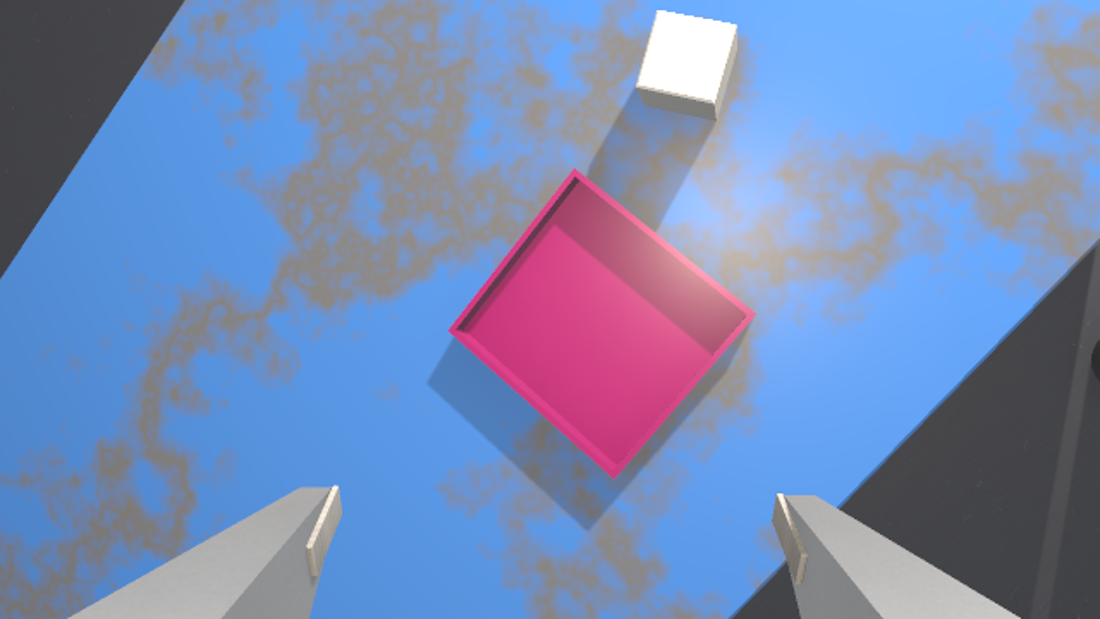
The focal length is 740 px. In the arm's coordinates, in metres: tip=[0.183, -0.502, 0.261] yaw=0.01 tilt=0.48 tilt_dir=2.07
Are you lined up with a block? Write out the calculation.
Block: at (688, 64)
Where the gripper would land: (681, 367)
Offset right in the image ≈ 0.004 m
Offset up in the image ≈ 0.162 m
Image right, in the arm's axes = (cos(yaw), sin(yaw)) = (cos(0.01), sin(0.01)) = (1.000, 0.010)
Image up, in the arm's axes = (-sin(yaw), cos(yaw)) = (-0.010, 1.000)
Move = offset right * image right + offset up * image up = 0.004 * (1.000, 0.010) + 0.162 * (-0.010, 1.000) = (0.002, 0.162) m
New position = tip + move = (0.183, -0.502) + (0.002, 0.162) = (0.185, -0.340) m
Distance to move = sqrt(0.002^2 + 0.162^2) = 0.162 m
Lined up (within 0.02 m)? 0.162 >= 0.02, so no
